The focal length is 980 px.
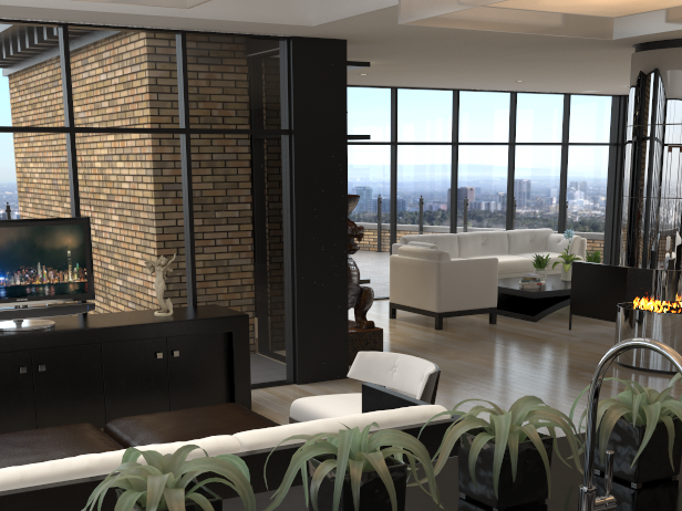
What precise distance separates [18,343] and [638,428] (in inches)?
192

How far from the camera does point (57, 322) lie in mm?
6696

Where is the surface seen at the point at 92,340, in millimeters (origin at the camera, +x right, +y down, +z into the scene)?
(-1644, 559, 6450)

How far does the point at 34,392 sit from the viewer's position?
20.9ft

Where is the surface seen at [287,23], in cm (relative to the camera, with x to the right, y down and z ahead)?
(-38, -160, 714)

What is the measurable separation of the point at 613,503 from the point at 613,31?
0.99 m

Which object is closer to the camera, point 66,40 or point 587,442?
point 587,442

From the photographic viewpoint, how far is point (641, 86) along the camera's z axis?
8.40m

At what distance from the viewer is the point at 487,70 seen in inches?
424

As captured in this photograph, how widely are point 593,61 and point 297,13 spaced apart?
3.90m

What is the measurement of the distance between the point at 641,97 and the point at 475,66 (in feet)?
7.79

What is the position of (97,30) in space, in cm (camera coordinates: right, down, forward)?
(-170, -156, 714)

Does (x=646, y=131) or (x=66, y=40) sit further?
(x=646, y=131)

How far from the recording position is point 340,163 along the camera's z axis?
8069 mm

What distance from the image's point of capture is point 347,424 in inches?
150

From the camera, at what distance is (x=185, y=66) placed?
742 centimetres

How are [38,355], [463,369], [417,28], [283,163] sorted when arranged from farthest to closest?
[463,369] → [283,163] → [417,28] → [38,355]

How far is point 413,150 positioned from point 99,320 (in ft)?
23.8

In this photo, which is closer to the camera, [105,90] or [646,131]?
[105,90]

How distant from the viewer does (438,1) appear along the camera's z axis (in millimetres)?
1779

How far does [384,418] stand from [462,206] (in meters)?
10.1

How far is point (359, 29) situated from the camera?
292 inches

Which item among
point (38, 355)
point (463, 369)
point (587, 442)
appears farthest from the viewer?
point (463, 369)
